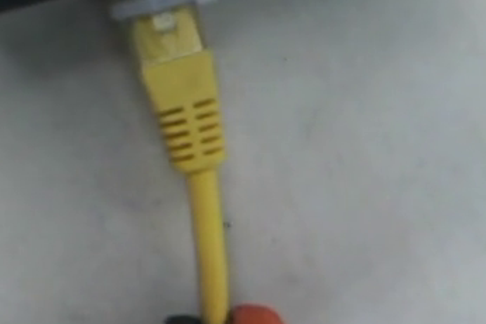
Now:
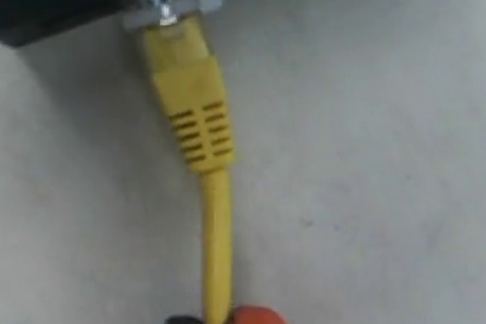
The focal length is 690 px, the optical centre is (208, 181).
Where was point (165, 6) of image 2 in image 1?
moved
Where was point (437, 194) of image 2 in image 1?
[325, 81]
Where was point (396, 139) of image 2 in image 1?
[283, 19]
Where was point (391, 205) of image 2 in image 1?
[275, 93]
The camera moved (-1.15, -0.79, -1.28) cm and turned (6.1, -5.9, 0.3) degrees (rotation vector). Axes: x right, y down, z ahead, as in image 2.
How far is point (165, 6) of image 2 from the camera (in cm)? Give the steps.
Same point in image 1: it moved, so can't triangulate
Depth by eye ≈ 10.3 cm
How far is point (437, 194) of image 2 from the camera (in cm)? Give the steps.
Same point in image 1: (325, 81)
Lens distortion: small
Corrected for the turn = (325, 81) rotated by (-6.1, 5.9, -0.3) degrees = (398, 153)
Shift in y = 153 - 194 = -41 px
Pixels from centre = 153 - 181 = -28 px
Depth = (focal length · move down - pixels from centre · move ahead) / shift = (690 · (-0.79) - (-28) · (-1.28)) / (-41) = (-545.1 - 35.84) / (-41) = -580.94 / (-41) = 14.2 cm
